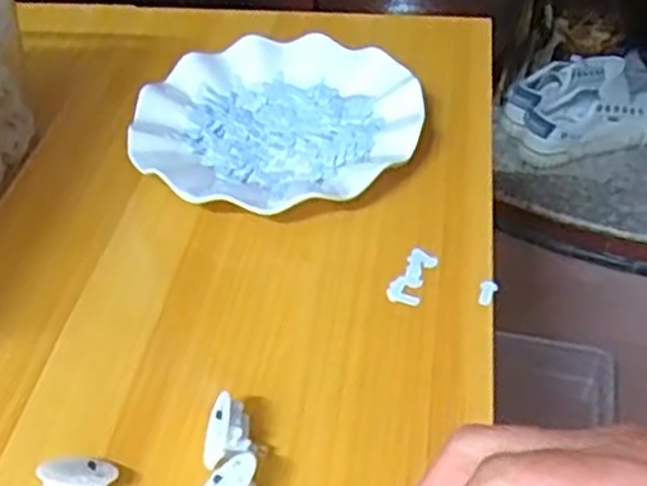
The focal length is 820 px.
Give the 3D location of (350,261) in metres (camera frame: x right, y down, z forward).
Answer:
(0.015, 0.010, 0.460)

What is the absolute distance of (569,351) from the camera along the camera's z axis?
3.308 ft

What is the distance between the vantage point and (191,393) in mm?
401

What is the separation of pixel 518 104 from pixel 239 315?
94.0cm

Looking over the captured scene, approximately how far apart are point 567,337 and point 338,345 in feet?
2.317

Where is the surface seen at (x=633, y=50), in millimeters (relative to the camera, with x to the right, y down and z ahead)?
(526, -327, 1404)

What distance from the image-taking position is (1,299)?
453mm

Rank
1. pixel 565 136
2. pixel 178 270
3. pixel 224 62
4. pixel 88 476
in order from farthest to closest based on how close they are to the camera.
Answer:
pixel 565 136
pixel 224 62
pixel 178 270
pixel 88 476

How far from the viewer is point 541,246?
47.21 inches

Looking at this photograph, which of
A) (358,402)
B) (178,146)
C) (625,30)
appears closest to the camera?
(358,402)

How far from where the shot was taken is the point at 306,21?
0.682 m

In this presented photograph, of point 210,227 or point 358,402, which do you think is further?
point 210,227

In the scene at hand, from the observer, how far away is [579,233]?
1.169 metres

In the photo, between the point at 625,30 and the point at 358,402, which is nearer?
the point at 358,402

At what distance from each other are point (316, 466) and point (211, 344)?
0.093 m

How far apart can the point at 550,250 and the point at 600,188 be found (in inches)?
4.56

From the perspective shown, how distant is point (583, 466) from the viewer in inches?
8.94

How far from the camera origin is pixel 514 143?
127.5cm

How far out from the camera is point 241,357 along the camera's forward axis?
1.369 ft

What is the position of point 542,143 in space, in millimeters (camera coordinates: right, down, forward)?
(324, -147, 1224)

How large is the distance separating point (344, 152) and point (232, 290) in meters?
0.123

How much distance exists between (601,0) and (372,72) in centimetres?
96.8

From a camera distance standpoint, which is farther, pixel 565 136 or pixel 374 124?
pixel 565 136
